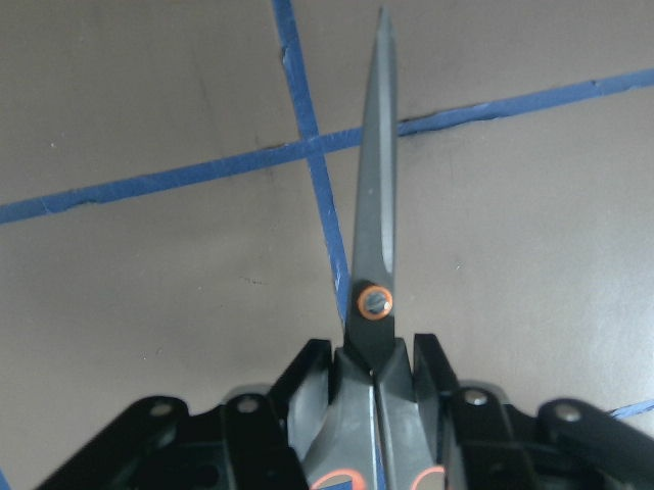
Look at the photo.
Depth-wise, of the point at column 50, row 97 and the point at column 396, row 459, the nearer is the point at column 396, row 459.
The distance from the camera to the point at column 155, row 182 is 10.2 inches.
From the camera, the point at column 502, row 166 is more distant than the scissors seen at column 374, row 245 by 5.6 inches.
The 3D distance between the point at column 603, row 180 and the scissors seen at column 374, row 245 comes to 8.7 inches.
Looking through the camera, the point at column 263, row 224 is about 10.8 inches away.
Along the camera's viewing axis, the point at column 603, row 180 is 11.6 inches out.
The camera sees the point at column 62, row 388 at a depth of 11.3 inches.
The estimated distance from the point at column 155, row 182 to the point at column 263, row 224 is 2.4 inches.
